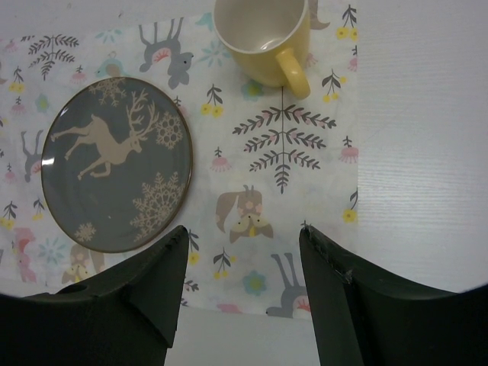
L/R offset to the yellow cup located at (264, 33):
2.3 cm right.
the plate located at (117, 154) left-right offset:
15.9 cm left.
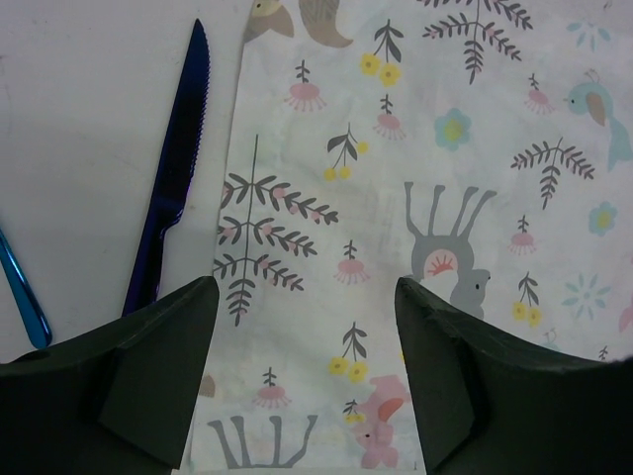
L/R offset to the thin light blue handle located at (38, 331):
15.7 cm left.
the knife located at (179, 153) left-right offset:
7.6 cm left.
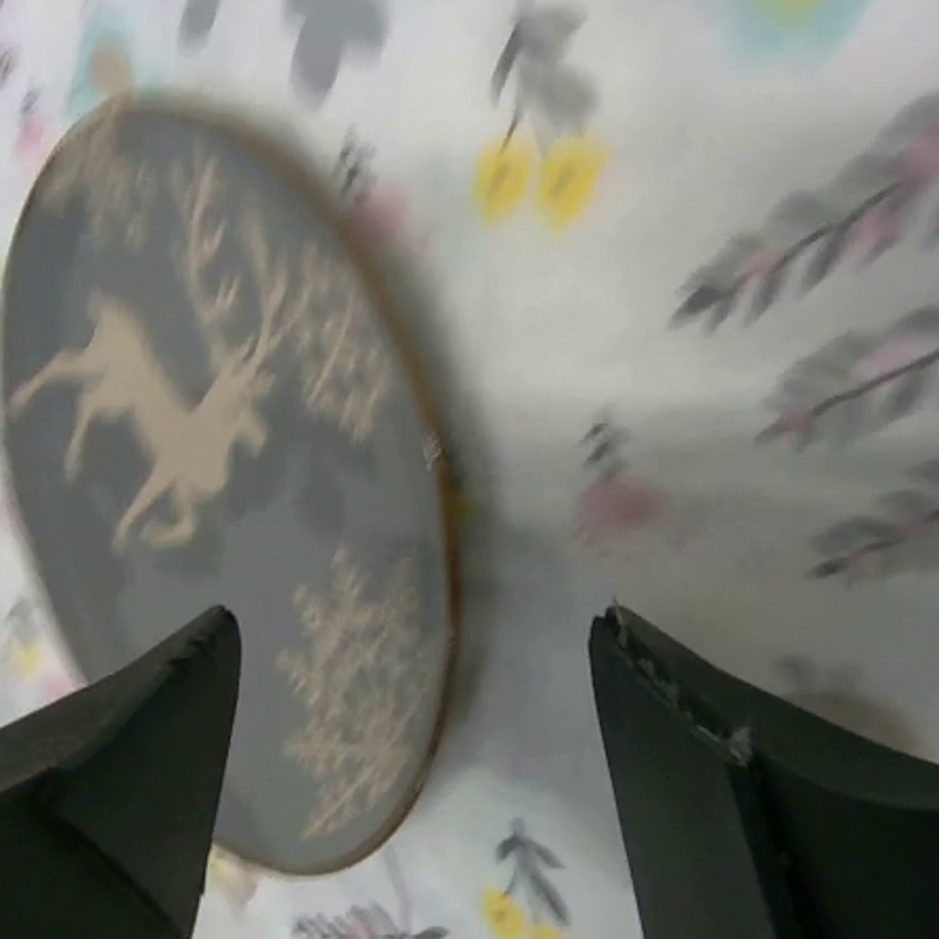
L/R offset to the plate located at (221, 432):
5.4 cm left.
